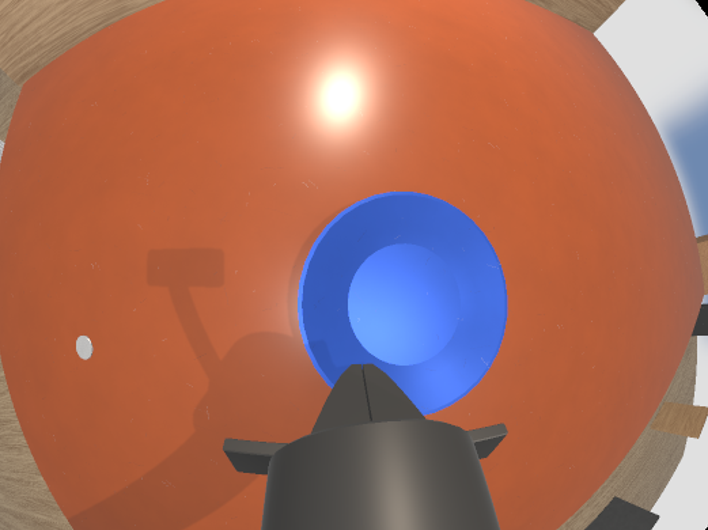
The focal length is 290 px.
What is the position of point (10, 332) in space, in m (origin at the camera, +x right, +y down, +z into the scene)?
(-0.382, 0.074, 0.141)

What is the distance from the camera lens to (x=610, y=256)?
29.7 cm

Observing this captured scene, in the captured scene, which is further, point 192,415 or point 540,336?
point 540,336

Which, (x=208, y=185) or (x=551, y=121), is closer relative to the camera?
(x=208, y=185)

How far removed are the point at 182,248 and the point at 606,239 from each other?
20.21 inches

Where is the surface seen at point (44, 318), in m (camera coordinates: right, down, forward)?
(-0.306, 0.052, 0.159)

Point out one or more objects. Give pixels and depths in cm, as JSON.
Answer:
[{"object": "coin", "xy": [84, 347], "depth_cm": 16.6}, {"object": "plate", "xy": [404, 296], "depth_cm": 22.4}]

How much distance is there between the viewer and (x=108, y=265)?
0.606ft

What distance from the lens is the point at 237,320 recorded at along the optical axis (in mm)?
201

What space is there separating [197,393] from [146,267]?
0.113 meters

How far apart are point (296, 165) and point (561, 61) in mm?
611

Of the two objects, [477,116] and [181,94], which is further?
[477,116]

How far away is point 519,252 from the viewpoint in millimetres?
259

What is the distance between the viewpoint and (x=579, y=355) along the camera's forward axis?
259 mm

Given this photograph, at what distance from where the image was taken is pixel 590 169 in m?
0.318

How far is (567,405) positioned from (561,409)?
0.011 metres

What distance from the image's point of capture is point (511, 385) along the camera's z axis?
0.770 feet

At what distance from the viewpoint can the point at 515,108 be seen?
30.1 centimetres
